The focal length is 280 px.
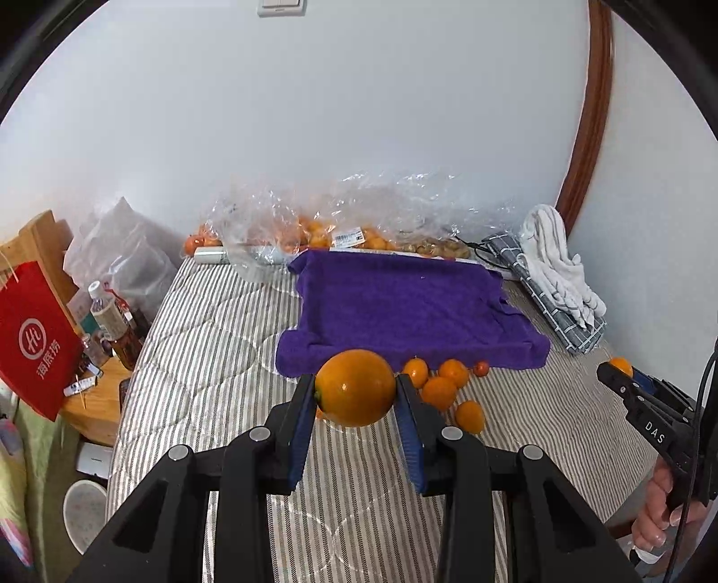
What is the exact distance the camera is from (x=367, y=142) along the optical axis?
475 mm

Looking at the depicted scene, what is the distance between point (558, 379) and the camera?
13.73 inches

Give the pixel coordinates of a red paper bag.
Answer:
(36, 341)

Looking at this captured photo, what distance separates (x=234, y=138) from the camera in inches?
16.63

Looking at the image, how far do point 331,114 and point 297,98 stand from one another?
7.4cm

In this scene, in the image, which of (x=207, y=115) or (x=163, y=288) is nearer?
(x=207, y=115)

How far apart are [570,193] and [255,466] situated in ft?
2.946

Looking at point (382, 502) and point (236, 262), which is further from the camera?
point (236, 262)

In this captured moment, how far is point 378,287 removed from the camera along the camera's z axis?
17.69 inches

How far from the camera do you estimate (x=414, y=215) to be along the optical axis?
52.6cm

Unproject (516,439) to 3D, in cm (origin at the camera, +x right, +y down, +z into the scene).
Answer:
(20.1, 16.0, 27.3)

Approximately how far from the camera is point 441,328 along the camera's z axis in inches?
15.70

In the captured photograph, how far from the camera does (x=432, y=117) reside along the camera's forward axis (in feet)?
1.470

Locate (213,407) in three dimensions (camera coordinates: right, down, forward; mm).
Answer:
(-158, 107, 266)

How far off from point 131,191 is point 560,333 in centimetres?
94.9

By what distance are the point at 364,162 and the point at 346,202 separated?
0.099 meters

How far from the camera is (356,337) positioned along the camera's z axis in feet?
1.197

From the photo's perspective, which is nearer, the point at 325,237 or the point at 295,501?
the point at 295,501
